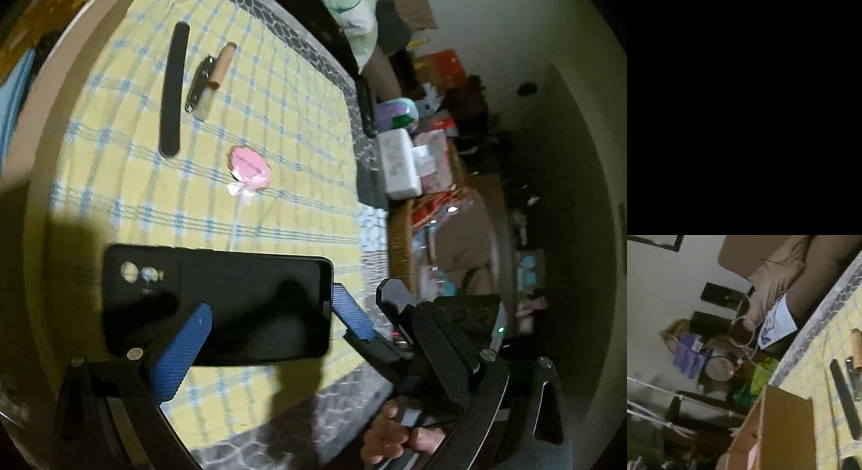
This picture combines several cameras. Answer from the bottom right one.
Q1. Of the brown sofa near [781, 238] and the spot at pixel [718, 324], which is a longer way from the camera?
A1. The spot at pixel [718, 324].

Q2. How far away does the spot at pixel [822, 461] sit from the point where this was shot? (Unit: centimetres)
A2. 28.9 cm.

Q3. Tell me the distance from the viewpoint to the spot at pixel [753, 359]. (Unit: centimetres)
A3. 143.6 cm.

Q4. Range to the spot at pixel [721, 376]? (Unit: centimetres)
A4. 191.2 cm.

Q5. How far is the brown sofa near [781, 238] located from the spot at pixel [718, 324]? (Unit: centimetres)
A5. 87.4 cm.

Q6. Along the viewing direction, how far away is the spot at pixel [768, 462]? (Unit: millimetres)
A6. 285 mm.

